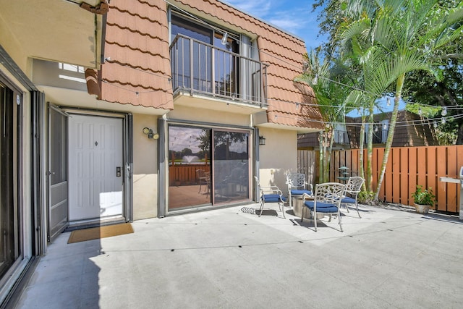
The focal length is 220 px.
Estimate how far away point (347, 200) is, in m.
5.109
